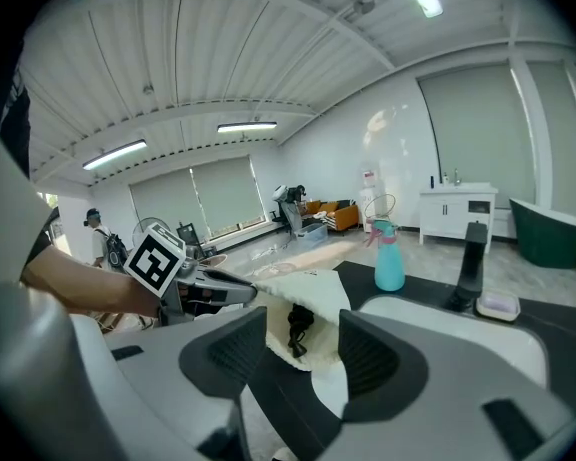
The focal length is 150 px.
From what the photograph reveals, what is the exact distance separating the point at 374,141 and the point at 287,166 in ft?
9.334

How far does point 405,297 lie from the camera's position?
0.955ft

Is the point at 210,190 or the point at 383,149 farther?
the point at 210,190

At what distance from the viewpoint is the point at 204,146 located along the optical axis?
3482 mm

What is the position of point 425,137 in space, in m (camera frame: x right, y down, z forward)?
(1.987, -1.417, 1.521)

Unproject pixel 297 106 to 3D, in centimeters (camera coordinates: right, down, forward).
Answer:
(15.1, -254.5, 262.0)

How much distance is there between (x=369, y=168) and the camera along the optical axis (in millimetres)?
2495

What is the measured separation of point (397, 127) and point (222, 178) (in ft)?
13.880

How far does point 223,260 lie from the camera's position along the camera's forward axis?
2072 mm

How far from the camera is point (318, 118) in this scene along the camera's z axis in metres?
2.999

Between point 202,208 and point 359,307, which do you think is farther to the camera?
point 202,208

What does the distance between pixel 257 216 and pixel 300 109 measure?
3.117 meters

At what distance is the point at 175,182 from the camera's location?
3.474m

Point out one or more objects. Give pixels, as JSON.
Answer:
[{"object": "bag", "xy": [313, 290]}, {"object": "hair dryer", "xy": [296, 328]}]

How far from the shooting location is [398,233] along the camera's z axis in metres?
2.259

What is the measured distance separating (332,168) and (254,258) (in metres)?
2.606

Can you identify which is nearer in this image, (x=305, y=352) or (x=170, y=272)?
(x=170, y=272)

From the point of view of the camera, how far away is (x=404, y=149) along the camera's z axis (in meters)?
1.858
